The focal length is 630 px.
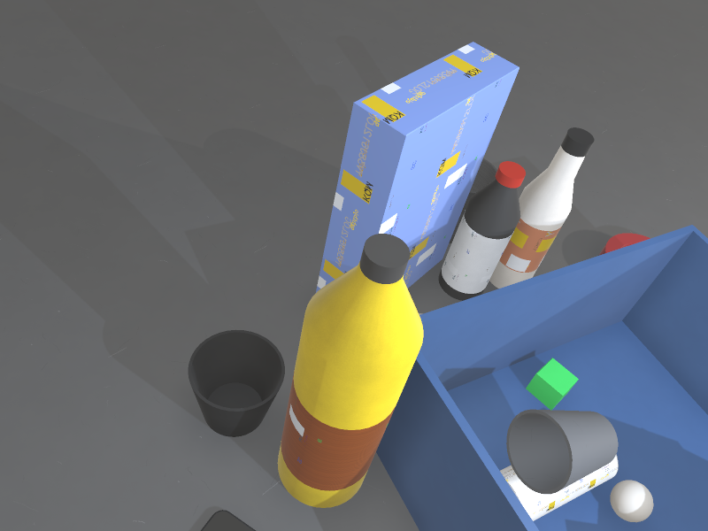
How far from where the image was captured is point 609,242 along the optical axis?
900mm

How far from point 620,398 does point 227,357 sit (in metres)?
0.458

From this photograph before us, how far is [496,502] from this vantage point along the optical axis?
0.469 meters

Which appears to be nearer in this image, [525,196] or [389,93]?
[389,93]

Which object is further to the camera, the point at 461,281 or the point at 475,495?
the point at 461,281

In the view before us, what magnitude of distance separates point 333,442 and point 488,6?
1.209m

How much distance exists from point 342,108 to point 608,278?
0.542 m

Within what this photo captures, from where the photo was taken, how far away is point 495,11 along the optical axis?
1.409 meters

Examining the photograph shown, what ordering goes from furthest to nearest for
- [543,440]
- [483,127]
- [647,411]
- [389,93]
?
1. [647,411]
2. [483,127]
3. [543,440]
4. [389,93]

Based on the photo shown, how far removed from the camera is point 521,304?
24.75 inches

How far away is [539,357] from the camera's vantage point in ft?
2.505

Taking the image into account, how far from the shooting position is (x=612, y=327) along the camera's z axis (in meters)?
0.818

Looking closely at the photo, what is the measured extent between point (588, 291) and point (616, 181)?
42.9 centimetres

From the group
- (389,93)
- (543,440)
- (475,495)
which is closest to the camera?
(475,495)

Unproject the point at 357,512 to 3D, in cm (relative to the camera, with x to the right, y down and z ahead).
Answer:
(0.4, 23.6, 60.3)

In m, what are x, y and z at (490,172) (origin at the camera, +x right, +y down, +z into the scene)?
(0.182, -0.124, 0.841)

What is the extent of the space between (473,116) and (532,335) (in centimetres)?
25.5

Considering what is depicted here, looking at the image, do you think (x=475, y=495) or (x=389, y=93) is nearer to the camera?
(x=475, y=495)

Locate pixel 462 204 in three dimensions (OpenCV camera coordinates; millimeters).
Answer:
(132, -74, 773)

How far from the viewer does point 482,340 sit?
64.8cm

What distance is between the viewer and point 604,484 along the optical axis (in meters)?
0.664

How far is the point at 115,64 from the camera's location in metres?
1.025

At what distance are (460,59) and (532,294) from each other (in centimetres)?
24.3
